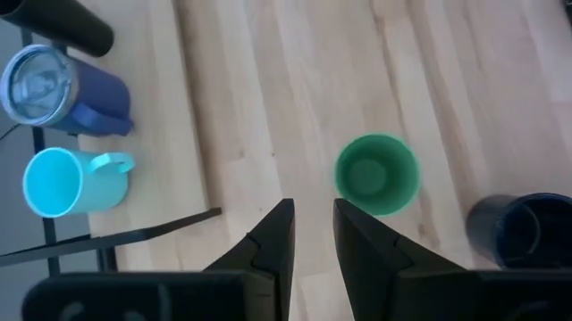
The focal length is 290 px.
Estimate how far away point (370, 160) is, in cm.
40.8
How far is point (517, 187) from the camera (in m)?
0.372
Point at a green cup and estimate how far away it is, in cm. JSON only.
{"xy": [378, 175], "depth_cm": 40.5}
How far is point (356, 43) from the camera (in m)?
0.426
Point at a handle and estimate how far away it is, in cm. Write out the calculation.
Pixel: (118, 160)
Edge pixels: (89, 162), (134, 162)
Size in the image = 134 − 89 = 45 px
Actual size ≈ 5.4 cm
Distance = focal length × actual size / size in the image = 290 × 5.4 / 45 = 34.8 cm
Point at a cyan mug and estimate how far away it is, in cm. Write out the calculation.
Pixel: (90, 176)
Edge pixels: (75, 213), (80, 152)
Size in the image = √((80 − 75)² + (213 − 152)²) = 61 px
Actual size ≈ 7.6 cm
Distance = focal length × actual size / size in the image = 290 × 7.6 / 61 = 36.1 cm
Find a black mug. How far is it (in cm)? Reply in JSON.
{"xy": [519, 226], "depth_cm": 36.7}
